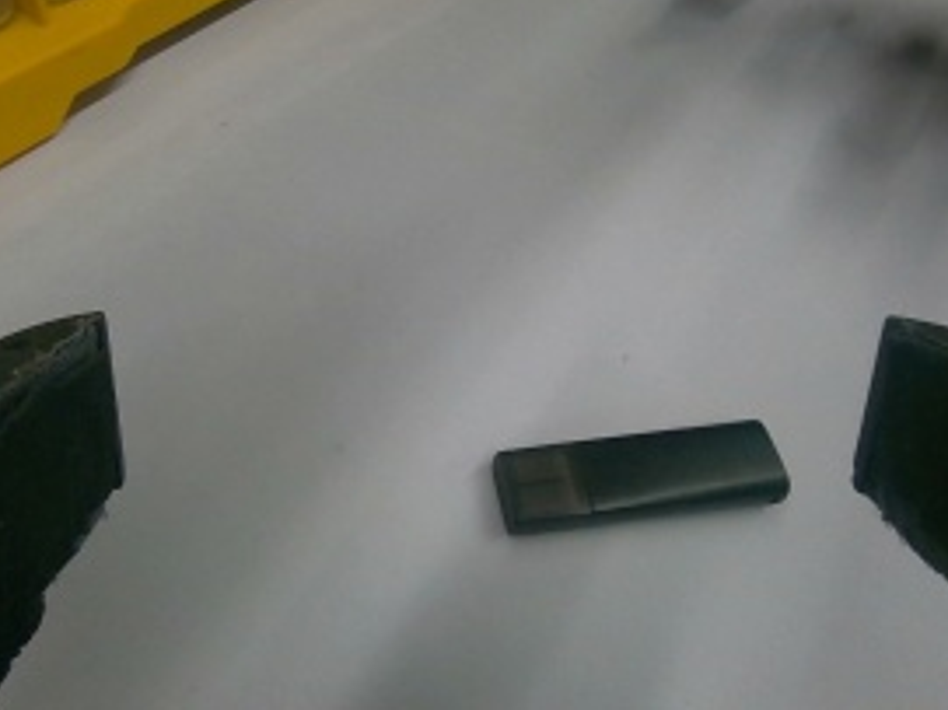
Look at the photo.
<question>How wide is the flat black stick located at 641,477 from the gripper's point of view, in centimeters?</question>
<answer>Best guess: 1.6cm.</answer>
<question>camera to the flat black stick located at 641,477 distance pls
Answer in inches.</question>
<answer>Estimated at 6.2in.</answer>
